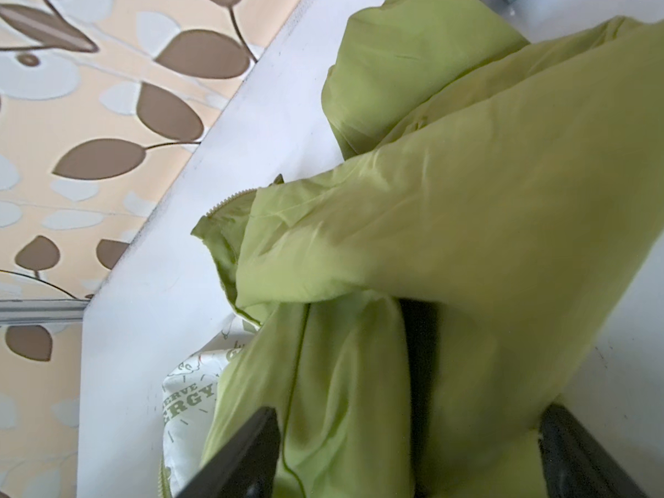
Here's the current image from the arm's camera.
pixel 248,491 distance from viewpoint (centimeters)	9.2
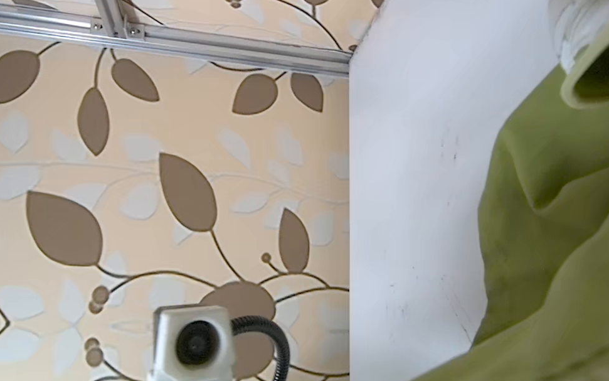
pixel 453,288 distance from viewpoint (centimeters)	40.0
